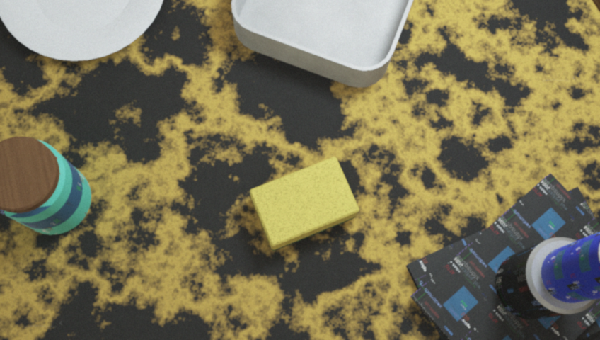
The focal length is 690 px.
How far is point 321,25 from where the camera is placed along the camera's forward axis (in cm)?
87.2

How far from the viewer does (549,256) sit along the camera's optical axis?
2.152 ft

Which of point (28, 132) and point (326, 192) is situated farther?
point (28, 132)

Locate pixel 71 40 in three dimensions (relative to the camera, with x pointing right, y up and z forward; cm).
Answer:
(-28.0, 15.8, 85.1)

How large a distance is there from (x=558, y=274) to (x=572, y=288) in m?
0.02

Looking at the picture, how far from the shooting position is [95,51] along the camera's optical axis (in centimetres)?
84.3

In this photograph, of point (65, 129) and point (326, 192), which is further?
point (65, 129)

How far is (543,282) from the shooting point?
658 mm

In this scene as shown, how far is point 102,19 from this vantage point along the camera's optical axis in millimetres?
866

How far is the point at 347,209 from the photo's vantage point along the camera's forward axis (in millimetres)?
775

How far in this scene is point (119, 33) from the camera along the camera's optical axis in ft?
2.80

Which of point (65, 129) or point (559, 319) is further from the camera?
point (65, 129)

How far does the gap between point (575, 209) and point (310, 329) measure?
33.3 cm

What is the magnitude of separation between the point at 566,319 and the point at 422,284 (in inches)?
6.33

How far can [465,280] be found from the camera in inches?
30.44

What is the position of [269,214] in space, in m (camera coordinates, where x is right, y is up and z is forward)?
(-0.033, -0.049, 0.772)

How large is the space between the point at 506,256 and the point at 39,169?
1.669 ft
